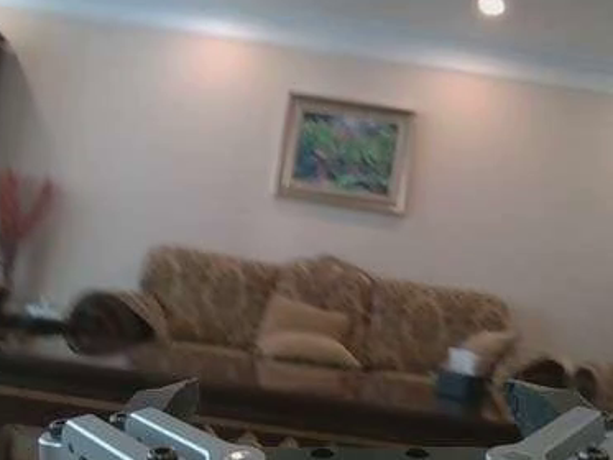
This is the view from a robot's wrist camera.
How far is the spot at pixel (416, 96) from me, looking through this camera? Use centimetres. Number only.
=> 401
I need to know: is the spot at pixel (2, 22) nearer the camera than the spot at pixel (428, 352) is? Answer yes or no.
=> no
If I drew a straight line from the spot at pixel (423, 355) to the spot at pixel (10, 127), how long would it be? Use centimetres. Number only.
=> 283
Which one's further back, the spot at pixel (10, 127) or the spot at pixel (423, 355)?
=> spot at pixel (10, 127)
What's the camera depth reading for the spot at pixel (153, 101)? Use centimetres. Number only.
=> 401
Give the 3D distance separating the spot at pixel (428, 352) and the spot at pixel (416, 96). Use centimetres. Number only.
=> 160
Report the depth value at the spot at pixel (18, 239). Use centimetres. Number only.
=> 375
